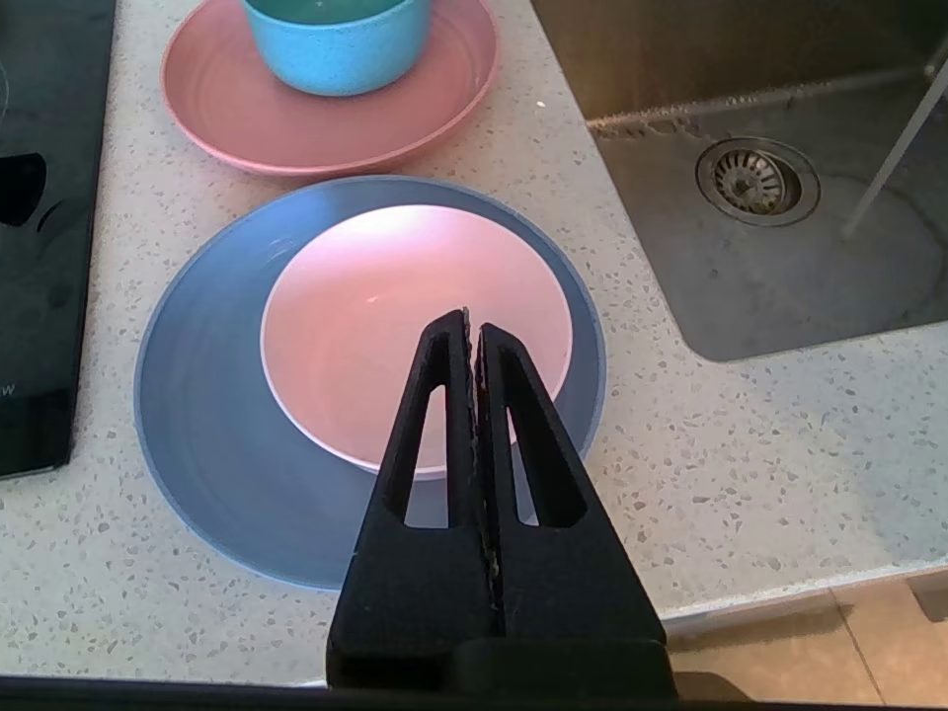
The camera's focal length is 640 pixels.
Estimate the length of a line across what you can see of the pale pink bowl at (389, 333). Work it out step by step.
True size ≈ 11.9 cm
Endpoints: (268, 384), (548, 267)
Size in the image = √((548 − 268)² + (384 − 267)²) = 303 px
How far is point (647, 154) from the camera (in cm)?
64.4
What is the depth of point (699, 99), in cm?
65.0
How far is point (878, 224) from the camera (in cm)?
58.3
